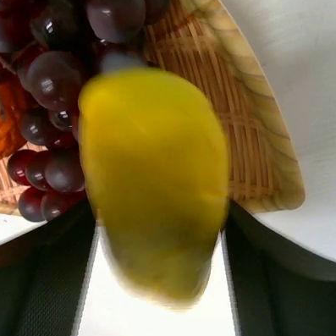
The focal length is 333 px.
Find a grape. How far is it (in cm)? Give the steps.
Location: (51, 74)
Edge pixels: (43, 106), (65, 52)
Size in the image = sqrt((65 - 43)^2 + (106 - 52)^2) = 58 px
True size: about 2.2 cm
Depth = focal length * true size / size in the image = 333 * 2.2 / 58 = 12.6 cm
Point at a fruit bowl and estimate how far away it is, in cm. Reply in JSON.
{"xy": [250, 125], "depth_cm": 15.6}
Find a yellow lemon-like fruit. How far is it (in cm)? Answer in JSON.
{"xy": [154, 176], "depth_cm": 11.3}
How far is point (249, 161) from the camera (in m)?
0.167
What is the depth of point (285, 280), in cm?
7.5
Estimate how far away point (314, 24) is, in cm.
14.8
